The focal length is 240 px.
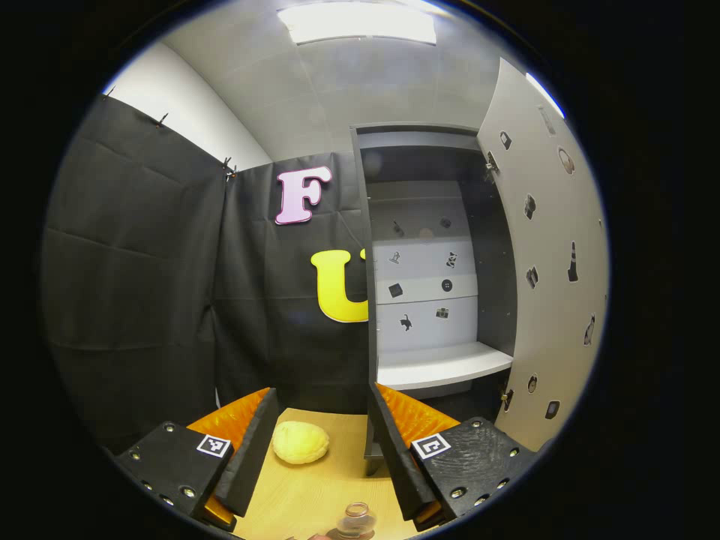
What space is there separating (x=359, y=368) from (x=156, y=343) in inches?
31.76

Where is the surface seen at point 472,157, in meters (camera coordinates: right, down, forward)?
(0.337, -0.361, 0.559)

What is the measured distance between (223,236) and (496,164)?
1.17 metres

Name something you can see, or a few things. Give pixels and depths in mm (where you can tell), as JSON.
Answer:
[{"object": "bottle", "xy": [356, 520]}, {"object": "wooden tabletop", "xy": [308, 499]}, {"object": "cabinet", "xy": [425, 299], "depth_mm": 707}]

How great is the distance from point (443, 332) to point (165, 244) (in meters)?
1.12

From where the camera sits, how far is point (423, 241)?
0.73 m

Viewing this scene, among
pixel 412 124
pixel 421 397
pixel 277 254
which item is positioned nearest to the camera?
pixel 412 124

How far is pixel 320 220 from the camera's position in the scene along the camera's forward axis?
0.98 metres

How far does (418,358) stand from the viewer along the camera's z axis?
1.935 feet

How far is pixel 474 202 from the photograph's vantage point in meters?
0.67

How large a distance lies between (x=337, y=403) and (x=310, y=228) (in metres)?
0.84

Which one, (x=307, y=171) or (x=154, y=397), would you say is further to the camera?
(x=307, y=171)

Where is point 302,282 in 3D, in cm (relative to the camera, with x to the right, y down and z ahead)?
(-22.3, 5.5, 91.2)

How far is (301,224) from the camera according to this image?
0.98 metres

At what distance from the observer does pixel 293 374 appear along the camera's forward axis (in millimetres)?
848

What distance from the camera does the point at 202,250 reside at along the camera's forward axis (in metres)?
0.96

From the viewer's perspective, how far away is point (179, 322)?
75.2cm
